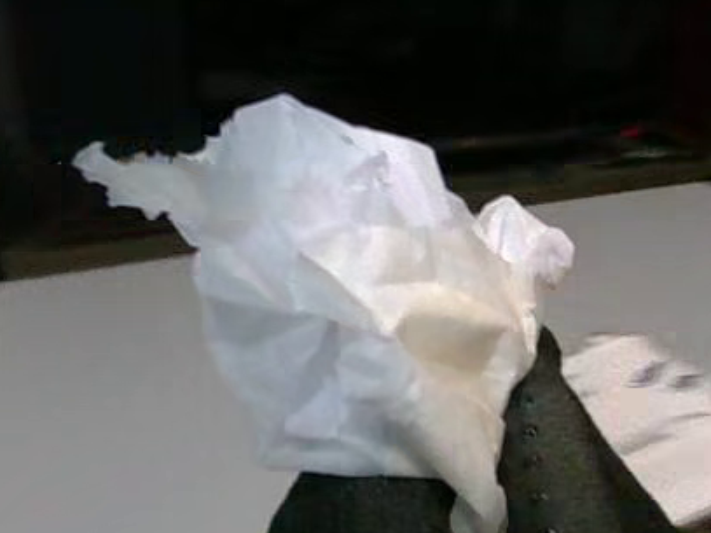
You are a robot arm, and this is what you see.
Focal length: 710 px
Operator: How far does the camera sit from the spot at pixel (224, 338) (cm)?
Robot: 7.6 cm
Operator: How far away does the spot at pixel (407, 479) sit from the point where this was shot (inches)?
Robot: 2.5 in
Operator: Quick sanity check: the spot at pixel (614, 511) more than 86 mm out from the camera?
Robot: No
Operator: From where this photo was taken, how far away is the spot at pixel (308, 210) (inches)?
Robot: 3.1 in
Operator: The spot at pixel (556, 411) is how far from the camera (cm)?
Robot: 6.8 cm
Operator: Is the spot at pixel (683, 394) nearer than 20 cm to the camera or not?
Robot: No
